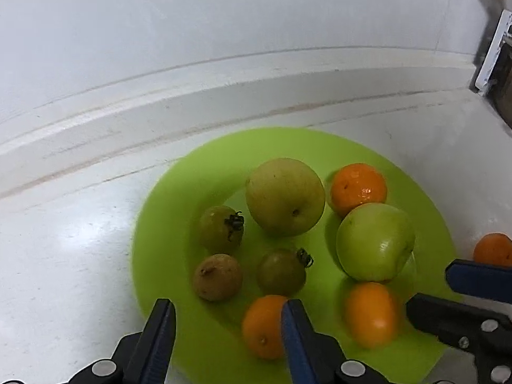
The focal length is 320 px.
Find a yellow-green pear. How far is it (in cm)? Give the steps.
Position in the image: (285, 196)
Endpoints: (267, 161), (303, 233)
Span in pixels = sqrt((303 - 267)**2 + (233 - 161)**2) = 80 px
True span ~ 5.0 cm
Distance from the camera = focal length * true span / span in pixels = 320 * 5.0 / 80 = 20.0 cm
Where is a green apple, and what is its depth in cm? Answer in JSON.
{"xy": [375, 241], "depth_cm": 16.4}
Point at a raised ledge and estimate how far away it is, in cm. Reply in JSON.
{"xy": [179, 100], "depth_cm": 25.9}
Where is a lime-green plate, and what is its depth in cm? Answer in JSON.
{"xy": [174, 206], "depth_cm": 21.3}
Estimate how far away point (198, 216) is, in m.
0.214
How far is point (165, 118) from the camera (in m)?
0.266
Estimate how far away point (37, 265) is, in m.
0.205
